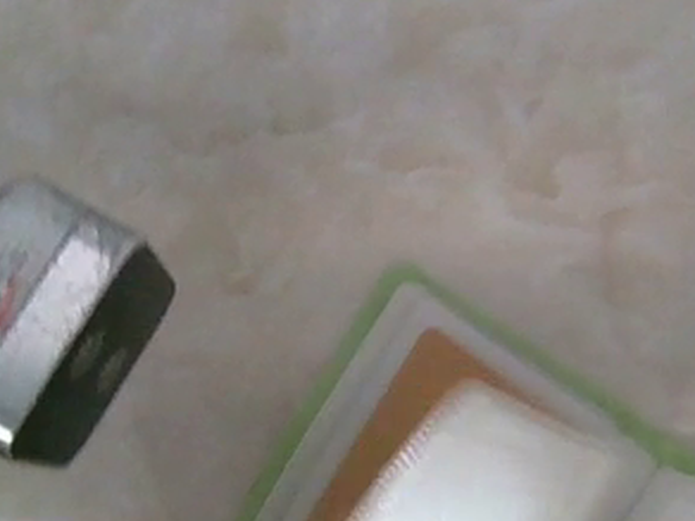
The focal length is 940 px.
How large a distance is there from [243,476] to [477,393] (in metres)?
0.07

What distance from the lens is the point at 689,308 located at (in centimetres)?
19.1

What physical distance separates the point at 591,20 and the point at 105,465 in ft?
0.57

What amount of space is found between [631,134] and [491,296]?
0.05 meters

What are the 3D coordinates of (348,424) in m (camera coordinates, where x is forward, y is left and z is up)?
(0.229, 0.000, -0.040)

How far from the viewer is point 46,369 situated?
0.15 m

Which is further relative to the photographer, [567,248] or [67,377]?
[567,248]

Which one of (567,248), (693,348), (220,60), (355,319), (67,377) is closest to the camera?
(67,377)

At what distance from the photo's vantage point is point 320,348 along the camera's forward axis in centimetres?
23.9

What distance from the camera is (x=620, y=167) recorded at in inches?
8.19

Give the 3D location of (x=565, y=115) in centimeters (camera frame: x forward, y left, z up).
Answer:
(21.8, -5.0, 3.3)

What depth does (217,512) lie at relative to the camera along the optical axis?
0.24m

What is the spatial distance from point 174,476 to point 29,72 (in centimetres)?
14.7

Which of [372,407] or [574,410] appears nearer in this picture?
[574,410]

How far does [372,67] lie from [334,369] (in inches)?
3.10

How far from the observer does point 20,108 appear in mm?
322

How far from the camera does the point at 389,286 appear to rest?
23.2cm

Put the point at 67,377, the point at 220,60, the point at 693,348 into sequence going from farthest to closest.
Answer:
1. the point at 220,60
2. the point at 693,348
3. the point at 67,377

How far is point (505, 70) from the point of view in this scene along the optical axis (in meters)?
0.23

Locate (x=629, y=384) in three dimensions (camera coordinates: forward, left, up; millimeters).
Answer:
(194, -60, -26)

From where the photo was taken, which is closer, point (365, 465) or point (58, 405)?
point (58, 405)

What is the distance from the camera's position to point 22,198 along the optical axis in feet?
0.52
